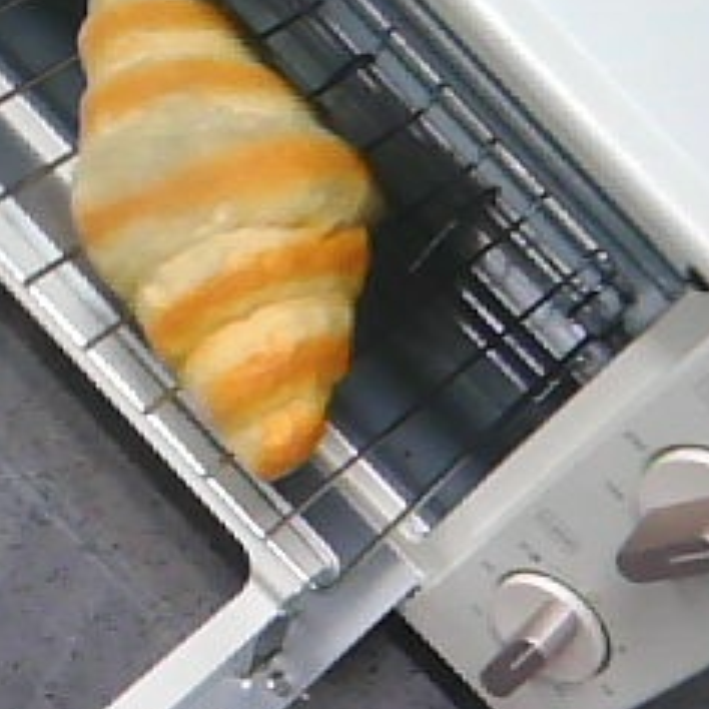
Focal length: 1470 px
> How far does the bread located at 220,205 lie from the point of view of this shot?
Roughly 36.2 cm.
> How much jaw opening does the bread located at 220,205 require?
Roughly 6.6 cm.
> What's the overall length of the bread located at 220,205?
Roughly 12.1 cm.
